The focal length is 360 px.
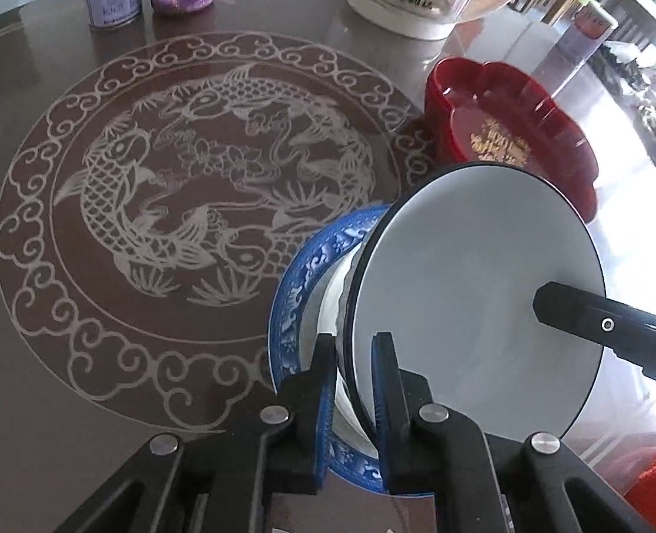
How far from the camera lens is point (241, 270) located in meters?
0.214

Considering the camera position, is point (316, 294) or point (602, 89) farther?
point (602, 89)

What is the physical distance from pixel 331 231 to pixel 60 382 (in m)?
0.184

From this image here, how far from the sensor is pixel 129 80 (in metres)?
0.246

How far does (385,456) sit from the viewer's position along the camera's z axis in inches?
2.81

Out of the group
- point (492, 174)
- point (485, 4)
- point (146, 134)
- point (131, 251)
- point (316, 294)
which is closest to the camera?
point (492, 174)

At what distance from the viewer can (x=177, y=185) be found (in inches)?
8.80

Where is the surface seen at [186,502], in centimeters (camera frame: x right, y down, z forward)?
(-3.2, 5.2, 6.2)

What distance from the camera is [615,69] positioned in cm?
57.0

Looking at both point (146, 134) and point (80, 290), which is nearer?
point (80, 290)

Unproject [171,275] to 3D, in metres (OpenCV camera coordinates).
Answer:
(-0.094, 0.006, 0.202)

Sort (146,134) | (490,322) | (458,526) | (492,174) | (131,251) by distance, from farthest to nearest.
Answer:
(146,134), (131,251), (490,322), (492,174), (458,526)

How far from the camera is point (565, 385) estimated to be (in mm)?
125

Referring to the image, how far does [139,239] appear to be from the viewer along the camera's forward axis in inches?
8.07

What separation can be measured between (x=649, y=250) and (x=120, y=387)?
1.811 feet

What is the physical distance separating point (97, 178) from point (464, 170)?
0.764ft

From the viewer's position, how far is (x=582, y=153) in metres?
0.270

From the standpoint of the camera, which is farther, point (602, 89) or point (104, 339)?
point (602, 89)

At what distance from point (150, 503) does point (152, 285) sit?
0.164m

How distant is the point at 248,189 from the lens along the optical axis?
0.233 m

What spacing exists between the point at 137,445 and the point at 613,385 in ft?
1.225

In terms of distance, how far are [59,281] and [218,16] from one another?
29.7 centimetres

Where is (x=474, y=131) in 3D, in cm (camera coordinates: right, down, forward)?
(12.6, -11.6, 27.8)
